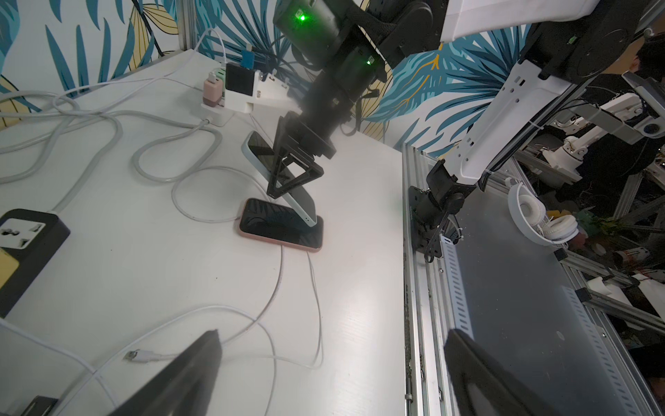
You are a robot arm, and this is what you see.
What's the z-distance of point (349, 171) from the camera?
Answer:
60.4 cm
Between point (108, 252) and point (397, 328), which is at greater depth?
Answer:
point (397, 328)
Quick one: depth of point (586, 275)?
Answer:
69.4 cm
Tell me the distance between the camera and point (208, 112).
Answer:
51.2 cm
